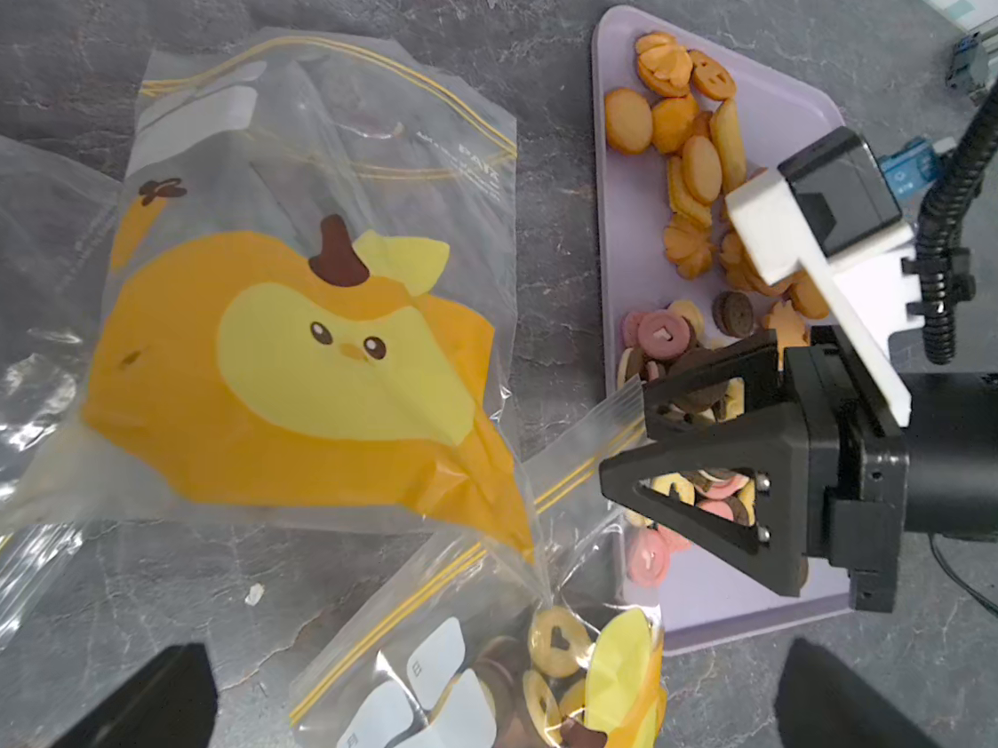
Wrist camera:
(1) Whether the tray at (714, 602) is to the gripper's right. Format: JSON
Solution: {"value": true}
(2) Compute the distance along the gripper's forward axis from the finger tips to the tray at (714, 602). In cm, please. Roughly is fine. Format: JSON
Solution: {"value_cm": 20}
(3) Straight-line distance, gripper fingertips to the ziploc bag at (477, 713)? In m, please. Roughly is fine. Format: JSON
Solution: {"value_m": 0.15}
